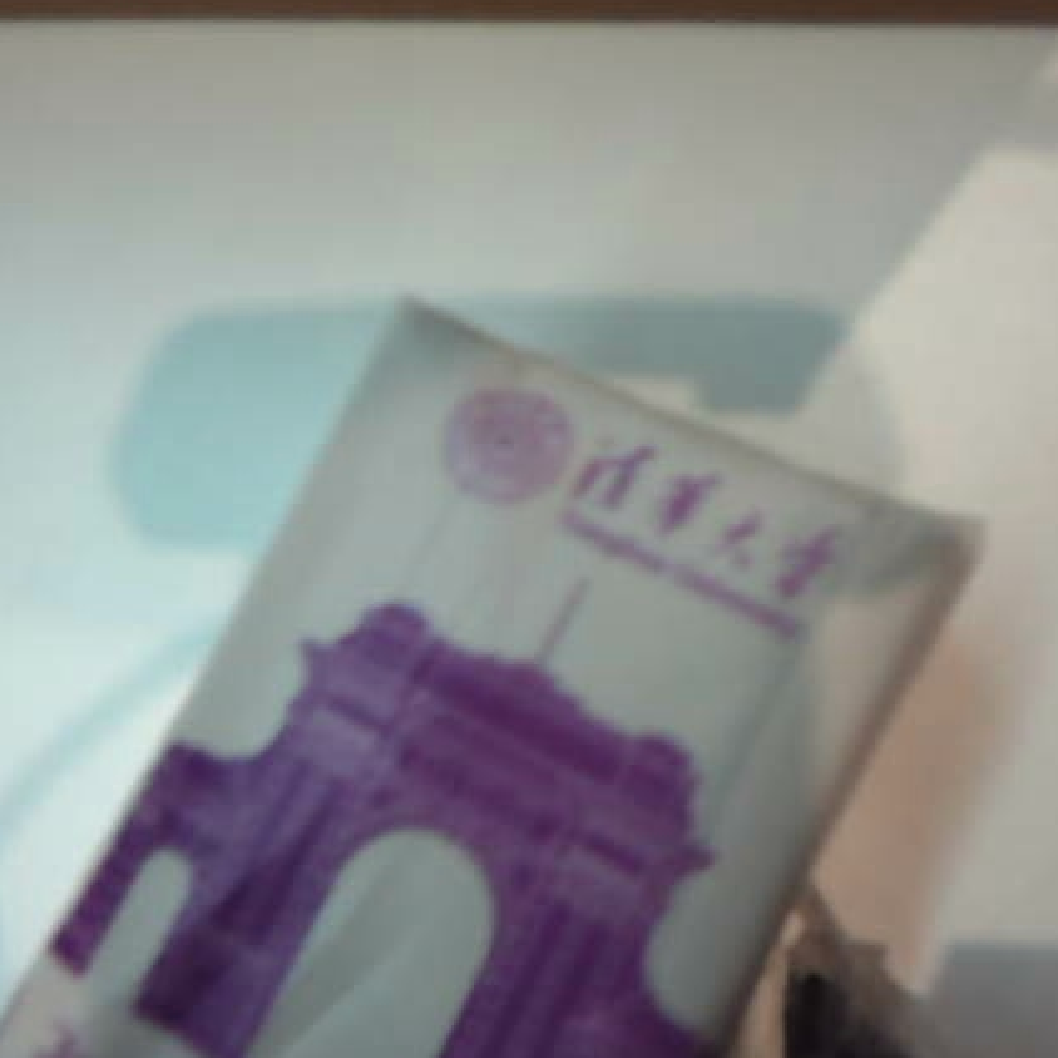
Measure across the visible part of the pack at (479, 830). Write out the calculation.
Real size ≈ 4.8 cm
Endpoints: (194, 690), (759, 967)
Size in the image = √((759 - 194)² + (967 - 690)²) = 629 px
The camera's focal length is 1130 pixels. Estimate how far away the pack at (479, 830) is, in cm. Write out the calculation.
Distance from the camera = focal length · real size / size in the image = 1130 · 4.8 / 629 = 8.6 cm
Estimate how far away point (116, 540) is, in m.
0.130
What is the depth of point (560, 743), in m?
0.087
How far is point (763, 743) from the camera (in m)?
0.086
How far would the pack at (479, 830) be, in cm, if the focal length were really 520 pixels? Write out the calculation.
Distance from the camera = focal length · real size / size in the image = 520 · 4.8 / 629 = 4.0 cm
